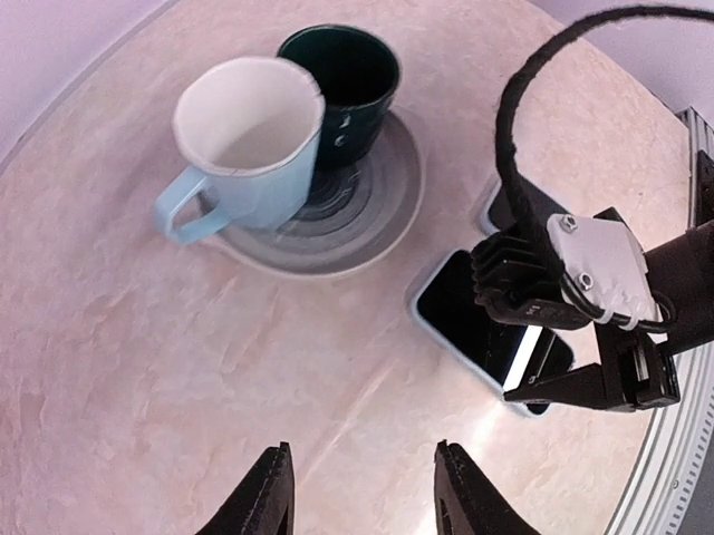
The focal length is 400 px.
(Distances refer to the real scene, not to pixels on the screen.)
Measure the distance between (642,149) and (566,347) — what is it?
0.32 metres

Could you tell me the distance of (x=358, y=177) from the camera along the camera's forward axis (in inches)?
12.57

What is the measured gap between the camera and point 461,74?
39.0 cm

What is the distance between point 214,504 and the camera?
0.790 ft

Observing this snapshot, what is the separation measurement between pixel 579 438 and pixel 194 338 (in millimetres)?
340

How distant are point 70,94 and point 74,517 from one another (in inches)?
16.05

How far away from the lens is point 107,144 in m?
0.30

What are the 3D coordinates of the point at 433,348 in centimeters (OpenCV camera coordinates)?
(5.9, 6.2, 30.0)

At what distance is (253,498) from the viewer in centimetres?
6.8

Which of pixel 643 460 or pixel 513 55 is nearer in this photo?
pixel 643 460

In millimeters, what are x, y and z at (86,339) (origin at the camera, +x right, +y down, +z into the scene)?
(-215, 56, 257)

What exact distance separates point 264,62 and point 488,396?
28.9 centimetres

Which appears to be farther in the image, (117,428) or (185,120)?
(117,428)

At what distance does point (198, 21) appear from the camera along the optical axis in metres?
0.36

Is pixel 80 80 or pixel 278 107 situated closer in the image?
pixel 278 107

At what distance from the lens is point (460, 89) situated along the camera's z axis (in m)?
0.38

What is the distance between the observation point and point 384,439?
27.4cm

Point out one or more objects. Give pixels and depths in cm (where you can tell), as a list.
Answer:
- grey plate (393, 195): 32.0 cm
- blue-rimmed slab (547, 351): 30.4 cm
- light-blue mug (252, 144)
- dark green mug (345, 84): 30.7 cm
